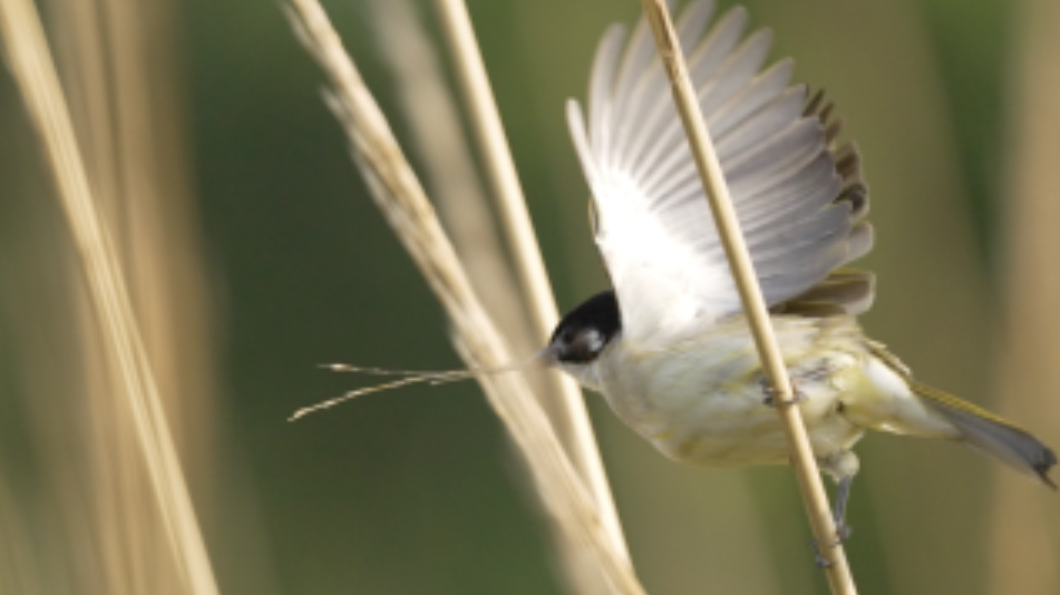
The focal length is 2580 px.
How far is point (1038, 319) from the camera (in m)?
0.546
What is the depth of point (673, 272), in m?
0.449
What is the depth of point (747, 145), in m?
0.418
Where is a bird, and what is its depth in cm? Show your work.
Pixel: (690, 282)
Edge pixels: (610, 28), (844, 536)
Span in the image = sqrt((844 - 610)^2 + (536 - 28)^2) = 559 px
Real span ≈ 9.5 cm
Distance from the camera = focal length * real span / span in the image = 2580 * 9.5 / 559 = 43.8 cm
